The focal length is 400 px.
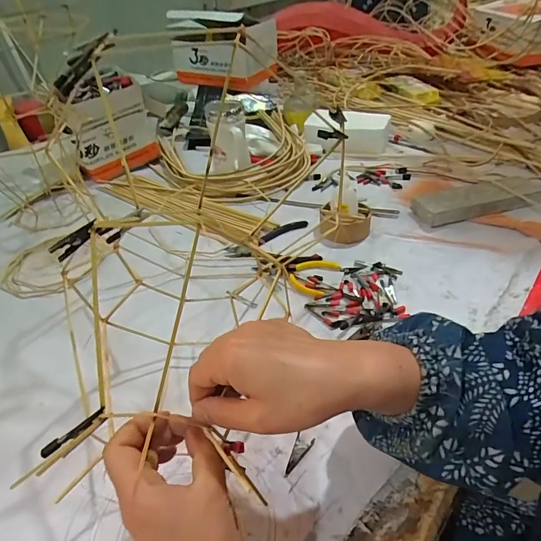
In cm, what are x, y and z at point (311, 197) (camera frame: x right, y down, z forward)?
(7.9, -13.9, 77.5)

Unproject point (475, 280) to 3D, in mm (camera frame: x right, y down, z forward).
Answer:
(286, 15, 551)

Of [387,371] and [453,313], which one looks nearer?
[387,371]

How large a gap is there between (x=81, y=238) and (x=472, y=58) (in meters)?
1.15

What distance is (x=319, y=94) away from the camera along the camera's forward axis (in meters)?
1.10

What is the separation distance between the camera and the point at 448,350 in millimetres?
266

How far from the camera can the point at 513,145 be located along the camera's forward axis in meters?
0.81

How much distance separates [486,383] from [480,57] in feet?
3.61

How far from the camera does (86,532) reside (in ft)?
1.11

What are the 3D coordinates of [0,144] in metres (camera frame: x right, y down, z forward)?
(-0.640, -0.297, 0.982)

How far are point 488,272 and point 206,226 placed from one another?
0.45m

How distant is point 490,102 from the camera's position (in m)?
1.07

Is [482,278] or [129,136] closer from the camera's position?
[482,278]

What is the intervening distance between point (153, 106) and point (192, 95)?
0.20 meters

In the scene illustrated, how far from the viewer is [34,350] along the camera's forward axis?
514 millimetres

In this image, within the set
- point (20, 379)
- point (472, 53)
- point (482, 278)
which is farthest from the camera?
point (472, 53)

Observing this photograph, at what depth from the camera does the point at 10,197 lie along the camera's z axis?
2.580 ft

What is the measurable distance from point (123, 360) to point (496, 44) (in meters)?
1.14

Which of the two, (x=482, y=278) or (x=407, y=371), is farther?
(x=482, y=278)

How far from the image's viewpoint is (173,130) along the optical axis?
1054 millimetres

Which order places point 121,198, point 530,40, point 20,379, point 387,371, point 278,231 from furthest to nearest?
1. point 530,40
2. point 121,198
3. point 278,231
4. point 20,379
5. point 387,371

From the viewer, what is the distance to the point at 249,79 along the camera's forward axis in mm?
1170

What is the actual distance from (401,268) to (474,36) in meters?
0.94
